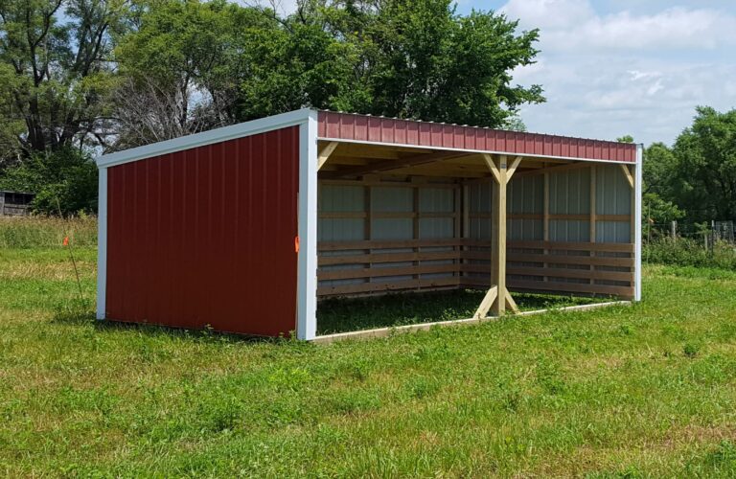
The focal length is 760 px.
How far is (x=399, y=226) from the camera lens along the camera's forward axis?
1466 cm

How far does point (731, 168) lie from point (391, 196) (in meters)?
27.9

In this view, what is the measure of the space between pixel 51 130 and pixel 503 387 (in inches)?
1489

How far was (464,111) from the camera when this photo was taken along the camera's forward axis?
29.4 meters

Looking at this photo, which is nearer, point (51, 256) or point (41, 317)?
point (41, 317)

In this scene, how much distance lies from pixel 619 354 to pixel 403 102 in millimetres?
24250

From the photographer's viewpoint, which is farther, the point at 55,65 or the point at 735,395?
the point at 55,65

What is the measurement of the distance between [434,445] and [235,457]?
4.06ft

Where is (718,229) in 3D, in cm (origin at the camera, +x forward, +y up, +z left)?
(2355, 31, -1079)

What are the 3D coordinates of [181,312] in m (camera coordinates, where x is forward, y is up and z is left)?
(10.25, -0.98, 2.50)

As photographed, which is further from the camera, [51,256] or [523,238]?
[51,256]

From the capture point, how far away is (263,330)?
29.9 ft

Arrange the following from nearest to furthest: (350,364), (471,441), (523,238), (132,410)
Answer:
(471,441) → (132,410) → (350,364) → (523,238)

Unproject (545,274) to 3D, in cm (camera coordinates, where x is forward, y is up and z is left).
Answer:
(1388, -64, -323)

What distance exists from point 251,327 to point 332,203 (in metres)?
4.69

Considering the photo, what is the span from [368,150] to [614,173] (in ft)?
15.6

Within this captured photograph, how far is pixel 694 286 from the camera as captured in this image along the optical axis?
15.2 meters

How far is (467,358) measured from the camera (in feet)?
25.1

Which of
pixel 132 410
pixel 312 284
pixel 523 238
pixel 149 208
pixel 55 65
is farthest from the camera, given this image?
pixel 55 65

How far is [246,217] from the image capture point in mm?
9367

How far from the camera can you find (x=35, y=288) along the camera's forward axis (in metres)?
14.7

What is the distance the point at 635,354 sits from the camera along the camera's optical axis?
796cm

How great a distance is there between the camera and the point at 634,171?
42.0 feet
